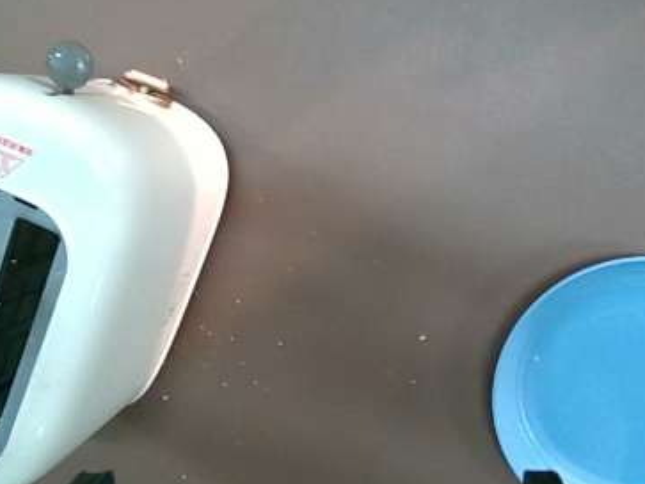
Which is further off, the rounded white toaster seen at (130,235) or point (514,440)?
Point (514,440) is further away.
